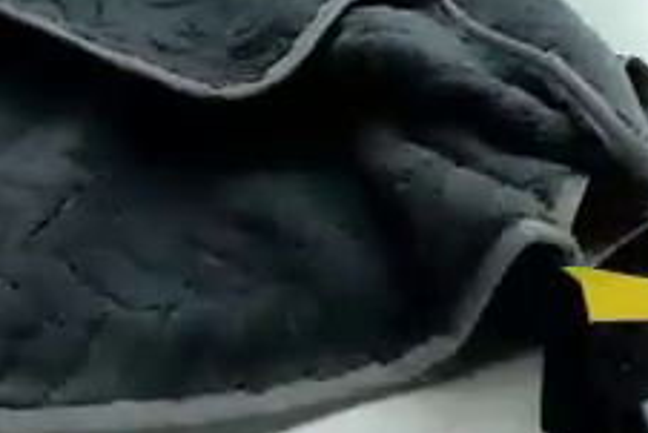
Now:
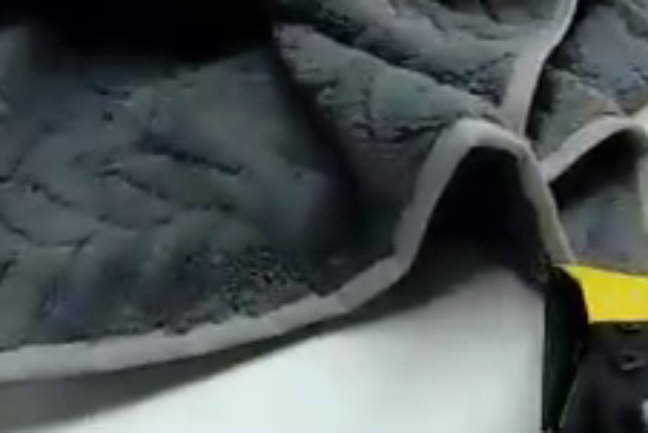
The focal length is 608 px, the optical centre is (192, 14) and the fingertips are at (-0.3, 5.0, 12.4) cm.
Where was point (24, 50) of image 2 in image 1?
[101, 122]
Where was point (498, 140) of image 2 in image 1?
[551, 237]
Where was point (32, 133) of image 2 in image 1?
[119, 204]
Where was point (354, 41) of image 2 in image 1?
[425, 142]
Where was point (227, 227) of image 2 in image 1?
[302, 300]
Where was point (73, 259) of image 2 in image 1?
[160, 323]
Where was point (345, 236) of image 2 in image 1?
[407, 313]
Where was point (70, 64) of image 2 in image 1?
[146, 139]
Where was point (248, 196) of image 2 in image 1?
[320, 273]
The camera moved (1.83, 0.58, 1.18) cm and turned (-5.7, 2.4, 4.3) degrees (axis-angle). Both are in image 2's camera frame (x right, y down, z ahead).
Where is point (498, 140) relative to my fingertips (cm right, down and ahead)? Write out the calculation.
Same point in image 1: (551, 237)
Lens distortion: too large to triangulate
Estimated depth: about 11.6 cm
Right of the camera: about 6.6 cm
Down from the camera: about 2.7 cm
From the fingertips = (right, down, depth) - fingertips = (6.6, 2.7, 11.6) - (-0.3, 5.0, 12.4) = (6.9, -2.3, -0.8) cm
Between the fingers? no
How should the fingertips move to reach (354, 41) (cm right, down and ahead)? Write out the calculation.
Same point in image 1: (425, 142)
Lens distortion: too large to triangulate
Estimated depth: about 16.9 cm
Right of the camera = (x - centre x) * depth / focal length = (354 - 192) * 16.9 / 608 = 4.5 cm
Down from the camera = (y - centre y) * depth / focal length = (41 - 14) * 16.9 / 608 = 0.8 cm
From the fingertips = (right, down, depth) - fingertips = (4.5, 0.8, 16.9) - (-0.3, 5.0, 12.4) = (4.8, -4.2, 4.5) cm
Between the fingers? no
